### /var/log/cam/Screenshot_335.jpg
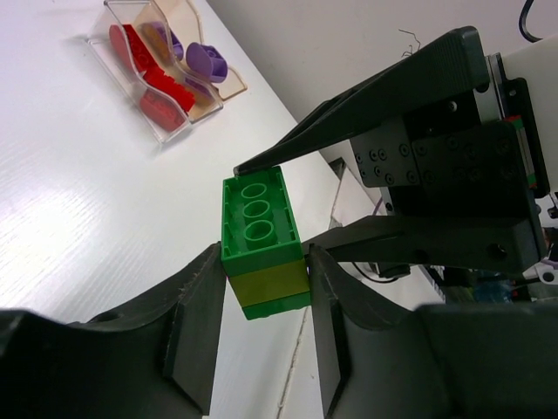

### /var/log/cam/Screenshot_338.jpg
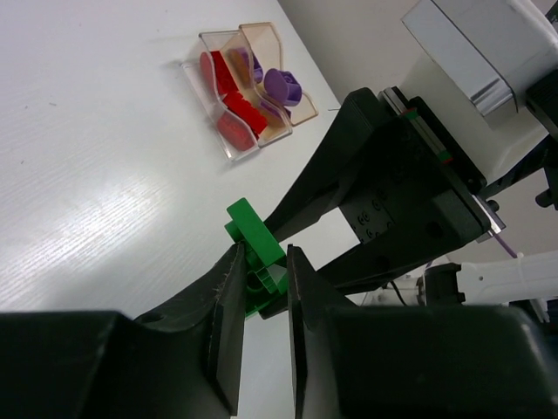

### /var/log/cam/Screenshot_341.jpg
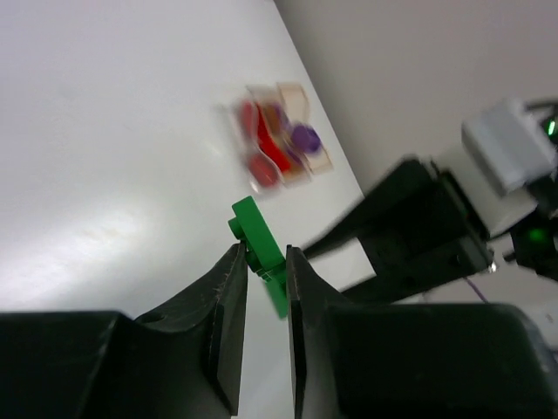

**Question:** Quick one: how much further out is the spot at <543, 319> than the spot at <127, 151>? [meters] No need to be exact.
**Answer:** 0.32

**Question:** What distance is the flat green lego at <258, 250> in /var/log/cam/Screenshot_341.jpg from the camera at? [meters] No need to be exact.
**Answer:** 0.14

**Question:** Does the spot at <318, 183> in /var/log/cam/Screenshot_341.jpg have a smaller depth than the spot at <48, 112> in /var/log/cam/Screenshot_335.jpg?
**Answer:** No

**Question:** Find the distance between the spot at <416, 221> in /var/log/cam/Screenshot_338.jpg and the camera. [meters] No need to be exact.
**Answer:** 0.14

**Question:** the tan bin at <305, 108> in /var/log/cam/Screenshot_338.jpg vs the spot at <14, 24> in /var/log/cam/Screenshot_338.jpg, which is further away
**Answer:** tan bin at <305, 108> in /var/log/cam/Screenshot_338.jpg

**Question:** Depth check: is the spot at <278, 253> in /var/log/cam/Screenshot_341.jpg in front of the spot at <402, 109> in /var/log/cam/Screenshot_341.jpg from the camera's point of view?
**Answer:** Yes

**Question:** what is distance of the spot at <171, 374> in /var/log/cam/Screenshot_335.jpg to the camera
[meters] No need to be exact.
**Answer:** 0.07

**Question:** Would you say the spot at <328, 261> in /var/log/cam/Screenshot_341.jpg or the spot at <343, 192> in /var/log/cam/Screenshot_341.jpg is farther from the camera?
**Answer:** spot at <343, 192> in /var/log/cam/Screenshot_341.jpg

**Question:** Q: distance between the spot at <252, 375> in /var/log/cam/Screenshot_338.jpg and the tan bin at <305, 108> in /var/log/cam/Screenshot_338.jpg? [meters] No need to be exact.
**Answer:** 0.39

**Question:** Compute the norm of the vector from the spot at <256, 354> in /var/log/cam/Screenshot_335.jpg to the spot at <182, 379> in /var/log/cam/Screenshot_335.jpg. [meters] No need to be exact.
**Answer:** 0.39

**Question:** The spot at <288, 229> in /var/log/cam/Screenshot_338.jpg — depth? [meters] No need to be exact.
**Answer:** 0.20

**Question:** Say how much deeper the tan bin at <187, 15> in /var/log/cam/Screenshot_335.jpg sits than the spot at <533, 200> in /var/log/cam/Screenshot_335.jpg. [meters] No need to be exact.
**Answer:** 0.36

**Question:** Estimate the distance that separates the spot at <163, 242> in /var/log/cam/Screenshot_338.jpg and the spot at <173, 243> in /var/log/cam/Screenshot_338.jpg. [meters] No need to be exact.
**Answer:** 0.01

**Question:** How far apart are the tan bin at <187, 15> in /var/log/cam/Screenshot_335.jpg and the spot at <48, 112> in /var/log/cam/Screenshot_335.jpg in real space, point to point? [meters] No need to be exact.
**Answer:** 0.26

